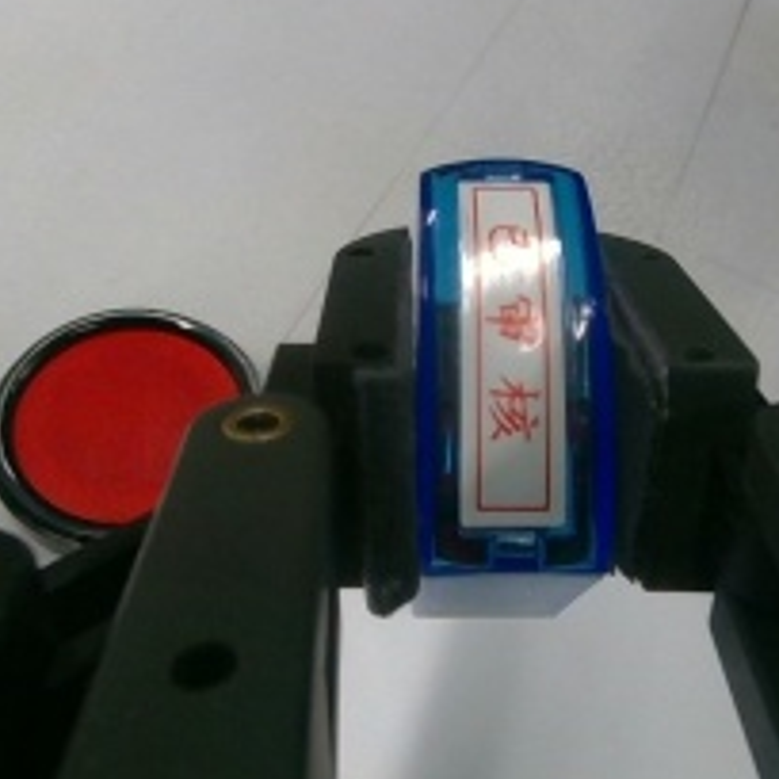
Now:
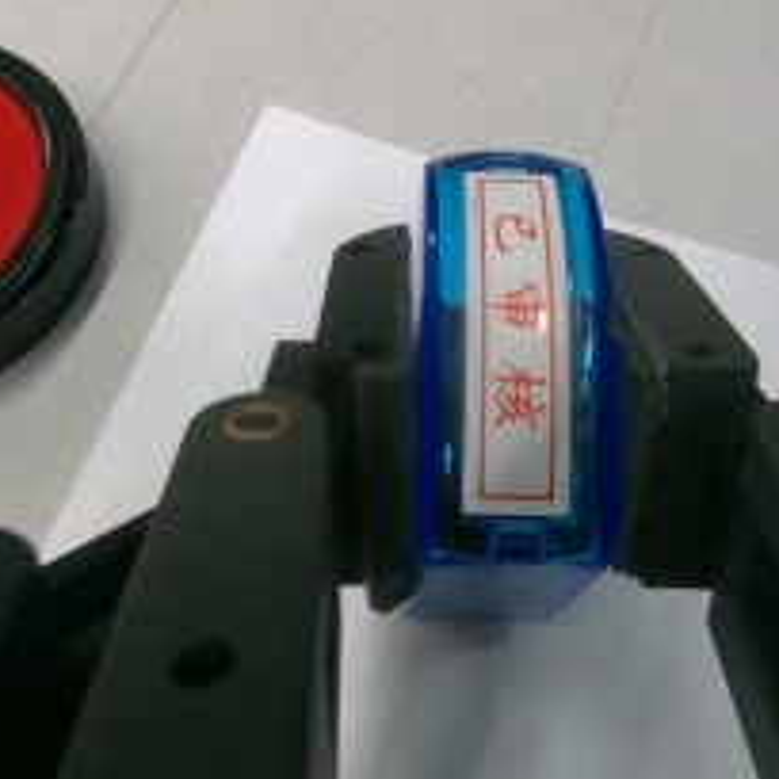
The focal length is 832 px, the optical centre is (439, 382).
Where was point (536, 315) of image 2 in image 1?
moved
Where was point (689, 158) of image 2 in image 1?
hidden
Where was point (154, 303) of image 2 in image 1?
hidden
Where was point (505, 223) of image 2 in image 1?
moved
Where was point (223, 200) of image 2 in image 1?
hidden
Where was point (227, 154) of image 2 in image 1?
hidden
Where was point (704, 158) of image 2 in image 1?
hidden
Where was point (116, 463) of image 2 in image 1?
hidden
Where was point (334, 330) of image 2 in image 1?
on the gripper
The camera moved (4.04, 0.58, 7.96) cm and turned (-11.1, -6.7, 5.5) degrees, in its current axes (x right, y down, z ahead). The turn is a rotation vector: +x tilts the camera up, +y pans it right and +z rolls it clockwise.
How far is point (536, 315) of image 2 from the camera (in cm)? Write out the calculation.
Same point in image 1: it moved, so can't triangulate
Depth by eye ≈ 9.6 cm
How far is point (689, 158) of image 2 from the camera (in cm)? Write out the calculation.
Same point in image 1: hidden, so can't triangulate
Depth by eye ≈ 15.8 cm
